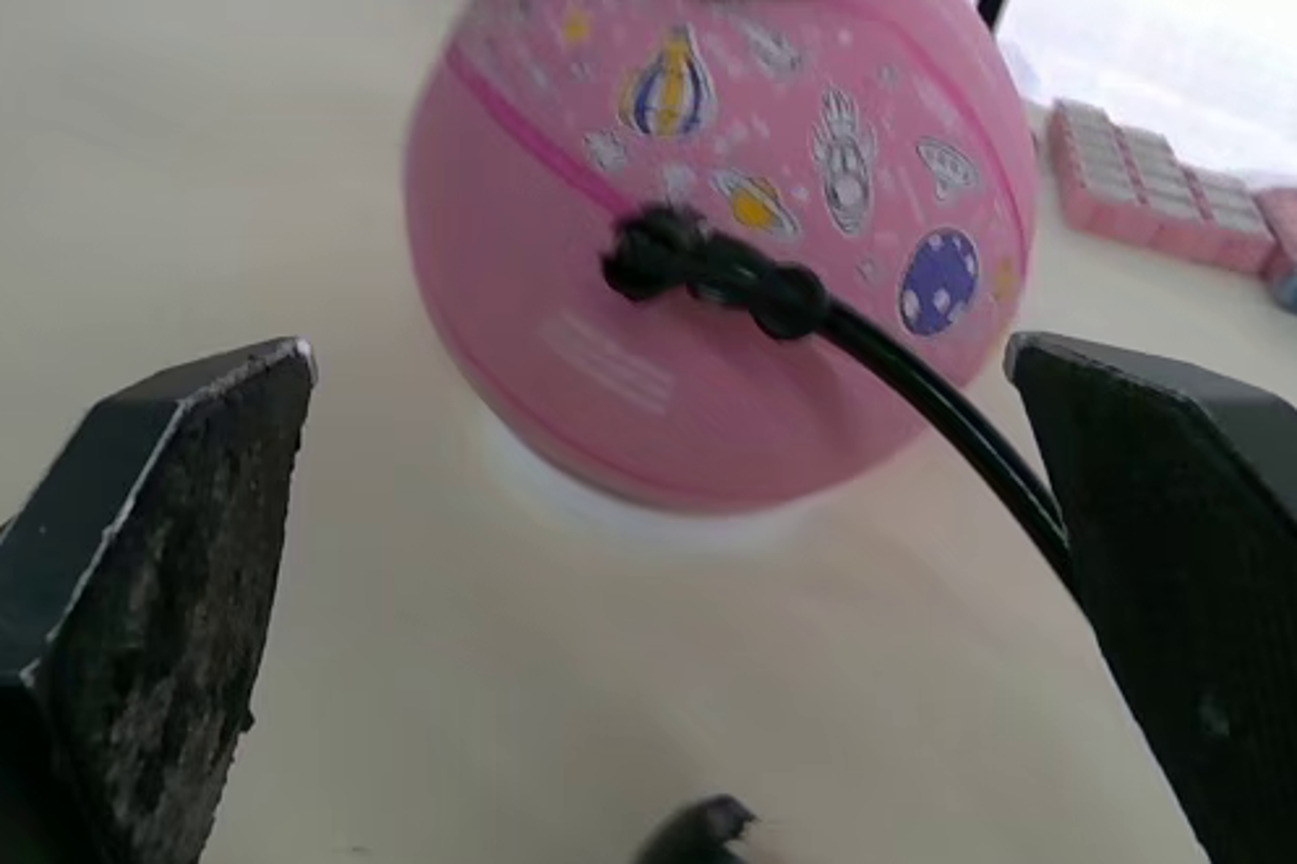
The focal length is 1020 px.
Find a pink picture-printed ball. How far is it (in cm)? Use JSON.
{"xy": [836, 118], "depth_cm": 20.7}
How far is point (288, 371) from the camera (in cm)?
9.5
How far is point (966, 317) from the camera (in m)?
0.228
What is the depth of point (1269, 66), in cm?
66.5
